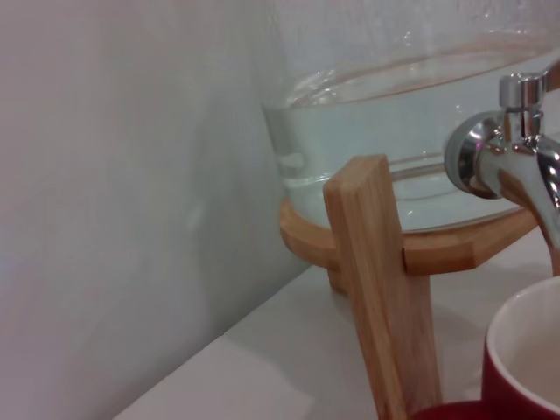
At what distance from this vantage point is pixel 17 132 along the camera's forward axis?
0.279m

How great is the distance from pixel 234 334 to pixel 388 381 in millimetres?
183

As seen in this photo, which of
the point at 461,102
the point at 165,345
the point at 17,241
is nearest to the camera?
the point at 461,102

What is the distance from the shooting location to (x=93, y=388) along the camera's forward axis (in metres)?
0.333

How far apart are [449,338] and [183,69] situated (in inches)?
9.34

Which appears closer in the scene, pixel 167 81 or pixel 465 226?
pixel 465 226

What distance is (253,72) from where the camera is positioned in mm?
396

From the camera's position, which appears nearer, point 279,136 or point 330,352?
point 279,136

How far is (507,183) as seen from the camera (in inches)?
7.38

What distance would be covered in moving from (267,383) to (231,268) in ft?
0.343

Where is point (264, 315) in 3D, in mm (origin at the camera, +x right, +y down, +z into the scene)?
(-7, 76, 394)

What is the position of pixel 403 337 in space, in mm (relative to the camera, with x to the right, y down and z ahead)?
(53, 51, 220)

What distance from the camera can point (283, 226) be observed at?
277mm

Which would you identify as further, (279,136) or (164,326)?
(164,326)

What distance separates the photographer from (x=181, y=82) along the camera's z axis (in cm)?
35.0

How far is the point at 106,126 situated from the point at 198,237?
0.103 m

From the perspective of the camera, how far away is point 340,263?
0.202 meters

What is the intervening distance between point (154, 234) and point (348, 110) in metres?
0.175

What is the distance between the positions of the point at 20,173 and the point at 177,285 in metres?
0.130

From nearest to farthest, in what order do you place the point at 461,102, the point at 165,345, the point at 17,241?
1. the point at 461,102
2. the point at 17,241
3. the point at 165,345

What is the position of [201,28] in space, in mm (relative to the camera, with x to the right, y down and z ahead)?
(-48, -122, 356)

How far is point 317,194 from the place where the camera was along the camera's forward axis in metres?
0.256

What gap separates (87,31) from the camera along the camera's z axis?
0.980 feet
